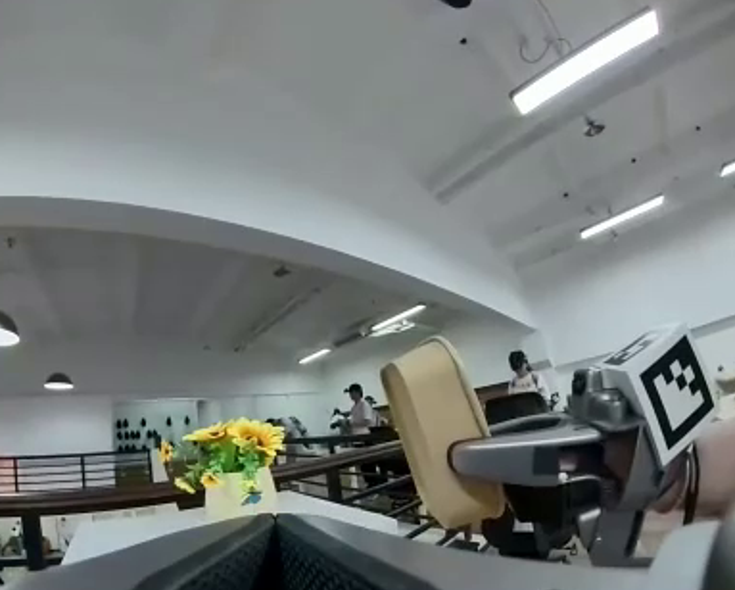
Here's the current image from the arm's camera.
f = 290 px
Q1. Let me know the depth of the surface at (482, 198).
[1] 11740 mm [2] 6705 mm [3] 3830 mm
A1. 3

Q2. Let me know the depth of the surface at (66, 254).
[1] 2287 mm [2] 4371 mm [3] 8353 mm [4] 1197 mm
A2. 1

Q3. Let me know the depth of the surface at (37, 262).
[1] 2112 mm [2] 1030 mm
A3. 1

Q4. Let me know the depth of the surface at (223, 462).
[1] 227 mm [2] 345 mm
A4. 2

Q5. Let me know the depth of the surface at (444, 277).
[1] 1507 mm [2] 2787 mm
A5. 2

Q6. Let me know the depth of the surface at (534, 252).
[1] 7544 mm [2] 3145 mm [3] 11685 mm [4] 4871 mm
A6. 4

